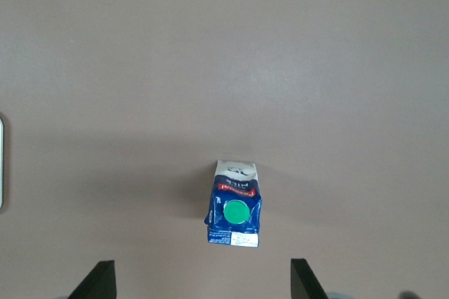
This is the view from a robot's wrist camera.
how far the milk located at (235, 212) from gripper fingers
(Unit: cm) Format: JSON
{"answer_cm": 23.7}
